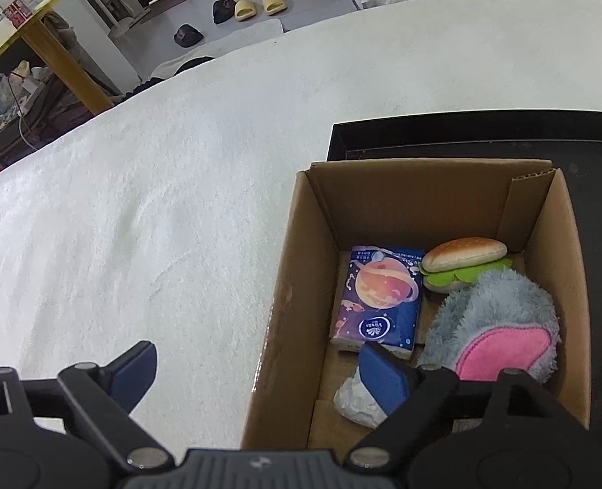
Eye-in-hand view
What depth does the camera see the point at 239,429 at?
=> 24.8 centimeters
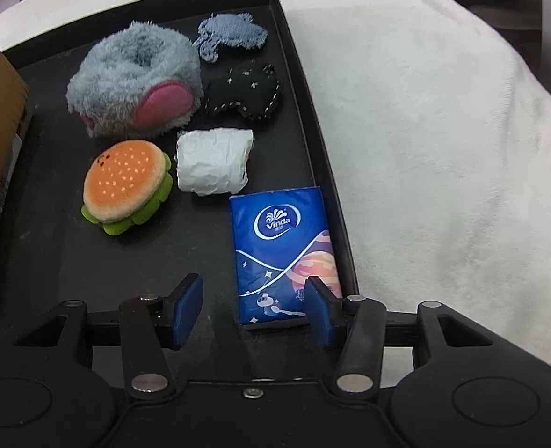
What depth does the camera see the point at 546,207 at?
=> 18.6 centimeters
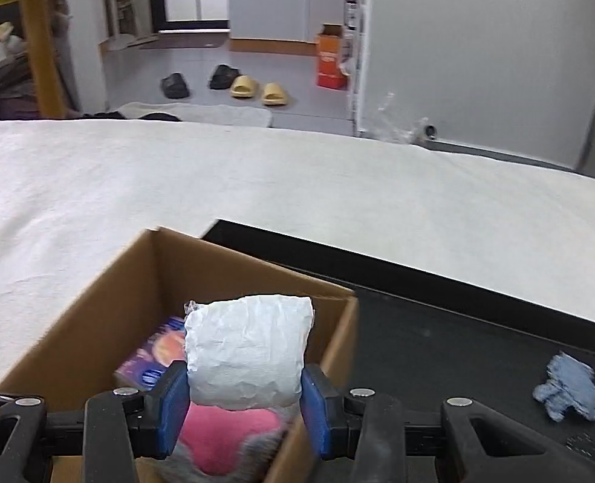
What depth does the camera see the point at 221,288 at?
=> 29.8 centimeters
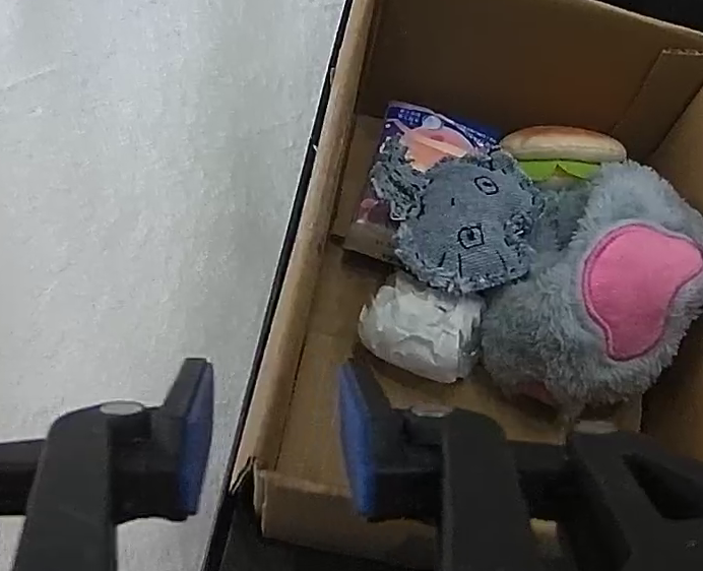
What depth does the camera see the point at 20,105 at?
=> 33.9 centimeters
